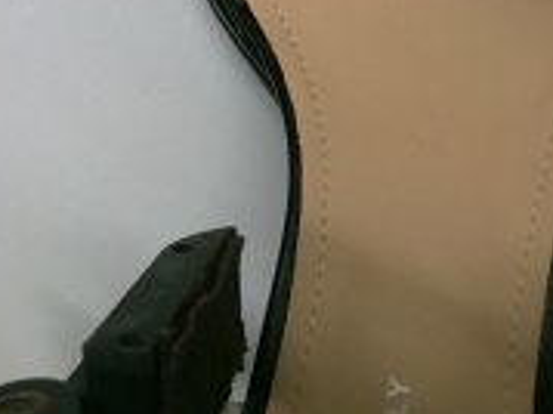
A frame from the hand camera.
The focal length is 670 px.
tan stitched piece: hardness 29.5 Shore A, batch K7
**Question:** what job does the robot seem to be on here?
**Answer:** picking up or placing a shoe

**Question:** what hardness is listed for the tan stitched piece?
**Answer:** 29.5 Shore A

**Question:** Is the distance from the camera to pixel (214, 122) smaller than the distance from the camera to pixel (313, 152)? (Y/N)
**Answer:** N

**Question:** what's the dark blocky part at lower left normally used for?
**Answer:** gripping objects

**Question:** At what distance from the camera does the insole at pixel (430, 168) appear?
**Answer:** about 0.115 metres

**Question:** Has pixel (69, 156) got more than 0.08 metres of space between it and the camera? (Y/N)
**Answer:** Y

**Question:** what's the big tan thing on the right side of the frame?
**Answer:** It looks like the insole of a shoe, with stitching along its edges.

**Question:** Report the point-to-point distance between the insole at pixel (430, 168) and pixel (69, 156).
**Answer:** about 0.082 metres

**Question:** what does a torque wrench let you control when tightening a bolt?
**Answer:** how much torque is applied

